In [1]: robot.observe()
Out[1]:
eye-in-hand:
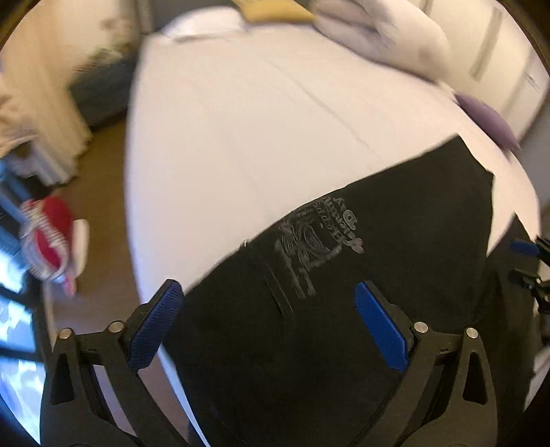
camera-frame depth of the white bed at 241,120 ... 11.9 inches
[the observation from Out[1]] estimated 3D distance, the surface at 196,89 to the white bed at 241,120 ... 6.6 inches
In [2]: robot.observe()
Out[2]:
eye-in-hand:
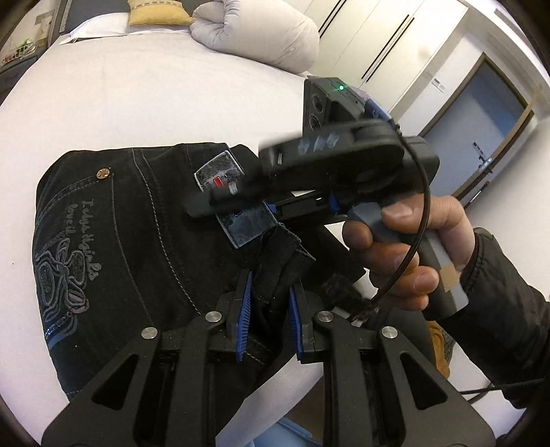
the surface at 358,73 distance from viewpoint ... 67.3 inches
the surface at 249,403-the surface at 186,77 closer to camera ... the surface at 249,403
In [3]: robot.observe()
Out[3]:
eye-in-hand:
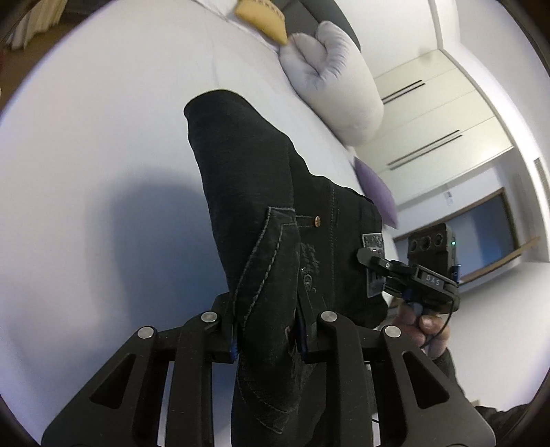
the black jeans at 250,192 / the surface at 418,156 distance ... 101.8 inches
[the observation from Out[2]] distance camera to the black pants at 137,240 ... 4.8 inches
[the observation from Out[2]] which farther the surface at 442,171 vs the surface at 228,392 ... the surface at 442,171
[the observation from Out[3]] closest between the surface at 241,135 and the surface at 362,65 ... the surface at 241,135
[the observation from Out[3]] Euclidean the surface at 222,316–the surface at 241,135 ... 2.9 inches
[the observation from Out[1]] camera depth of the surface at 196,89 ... 14.0 inches
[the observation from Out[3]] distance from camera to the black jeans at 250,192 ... 3.1 inches
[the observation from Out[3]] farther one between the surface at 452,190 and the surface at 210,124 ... the surface at 452,190
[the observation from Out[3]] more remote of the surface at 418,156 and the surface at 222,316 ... the surface at 418,156
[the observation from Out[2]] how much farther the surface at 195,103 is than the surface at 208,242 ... 6.4 inches
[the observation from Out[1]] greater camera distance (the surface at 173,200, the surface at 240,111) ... the surface at 240,111
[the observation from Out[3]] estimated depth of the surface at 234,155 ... 3.2 inches
